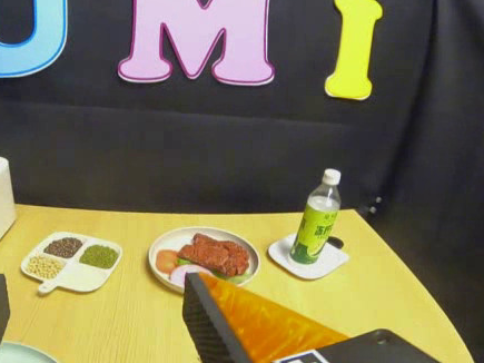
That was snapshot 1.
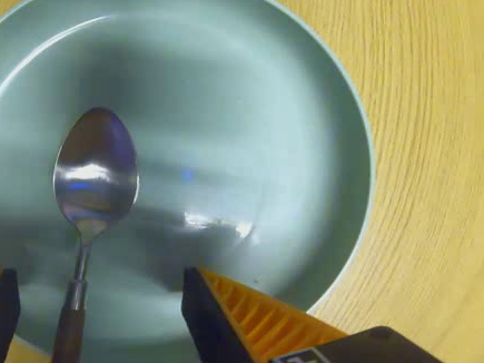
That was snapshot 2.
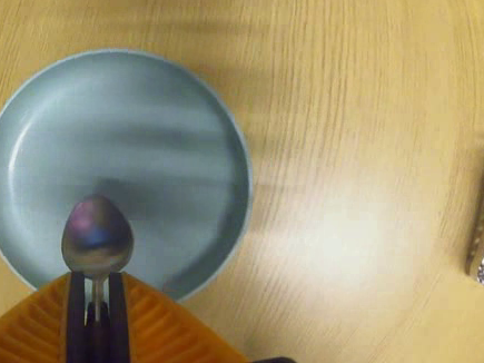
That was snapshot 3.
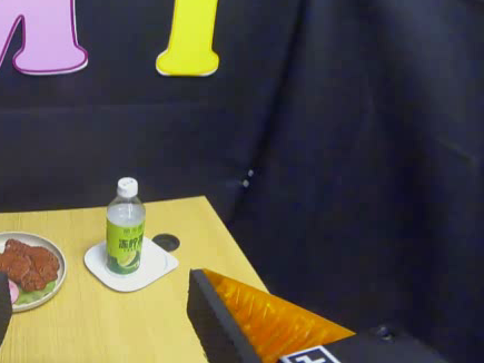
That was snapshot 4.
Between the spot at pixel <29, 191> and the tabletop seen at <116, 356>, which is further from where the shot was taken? spot at pixel <29, 191>
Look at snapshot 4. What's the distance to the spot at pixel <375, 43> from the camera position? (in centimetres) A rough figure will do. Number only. 75
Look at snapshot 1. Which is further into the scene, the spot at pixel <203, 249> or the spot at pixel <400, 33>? spot at pixel <400, 33>
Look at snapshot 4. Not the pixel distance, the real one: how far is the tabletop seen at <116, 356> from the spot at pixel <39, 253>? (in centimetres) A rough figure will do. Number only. 27
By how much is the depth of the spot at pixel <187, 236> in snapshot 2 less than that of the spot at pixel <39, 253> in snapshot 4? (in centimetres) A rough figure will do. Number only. 41
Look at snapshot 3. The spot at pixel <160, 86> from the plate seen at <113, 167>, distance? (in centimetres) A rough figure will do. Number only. 8
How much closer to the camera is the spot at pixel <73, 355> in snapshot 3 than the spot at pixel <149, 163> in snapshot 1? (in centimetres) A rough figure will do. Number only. 77
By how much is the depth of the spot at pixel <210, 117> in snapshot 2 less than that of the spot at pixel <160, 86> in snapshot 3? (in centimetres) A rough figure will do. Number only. 8
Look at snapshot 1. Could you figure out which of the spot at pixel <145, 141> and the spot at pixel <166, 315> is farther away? spot at pixel <145, 141>
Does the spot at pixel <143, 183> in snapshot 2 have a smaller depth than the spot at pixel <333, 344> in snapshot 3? Yes
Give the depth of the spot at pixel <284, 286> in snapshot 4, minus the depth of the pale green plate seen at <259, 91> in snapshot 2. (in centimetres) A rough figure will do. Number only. 97
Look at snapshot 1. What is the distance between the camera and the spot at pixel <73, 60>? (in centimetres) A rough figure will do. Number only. 68
